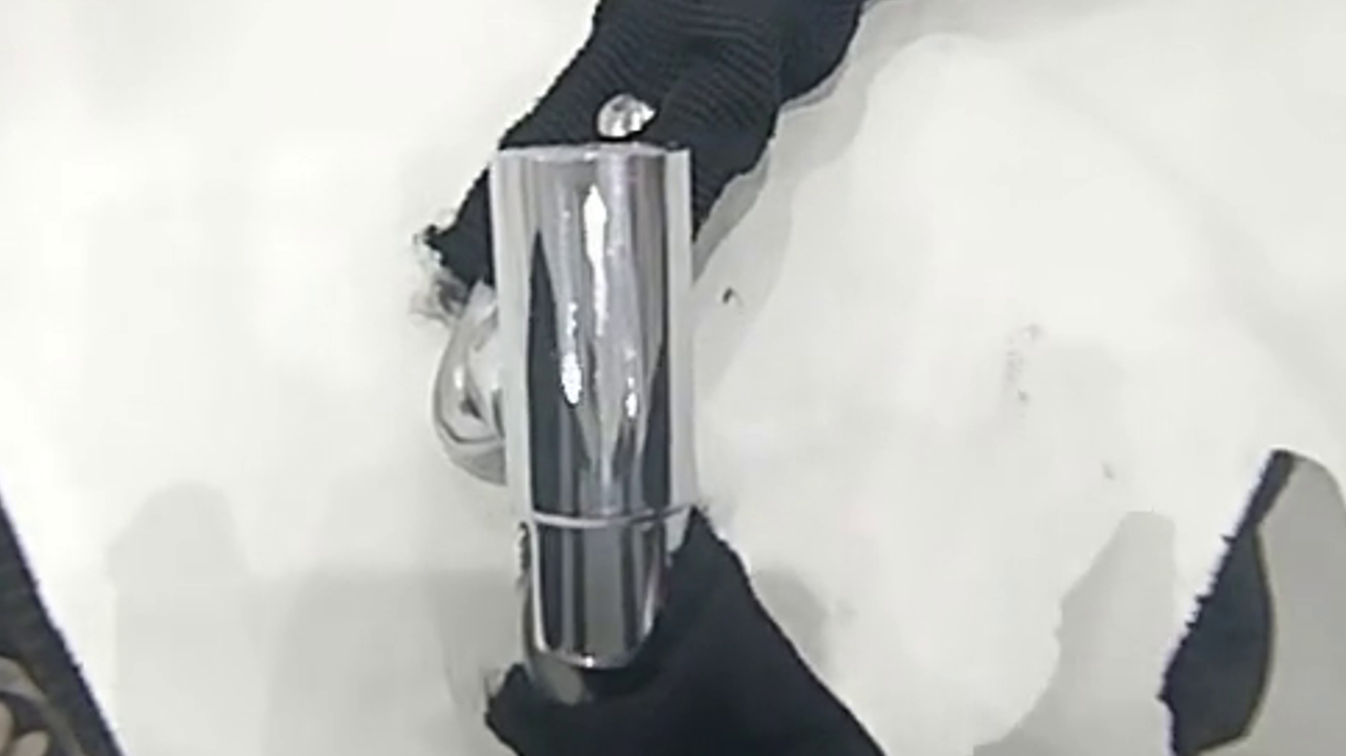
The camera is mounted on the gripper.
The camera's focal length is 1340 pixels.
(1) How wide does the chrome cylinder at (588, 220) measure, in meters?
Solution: 0.017 meters
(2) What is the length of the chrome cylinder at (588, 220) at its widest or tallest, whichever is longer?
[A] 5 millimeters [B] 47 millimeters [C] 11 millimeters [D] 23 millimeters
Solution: B
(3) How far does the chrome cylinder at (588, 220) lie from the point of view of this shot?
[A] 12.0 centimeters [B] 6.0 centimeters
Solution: A
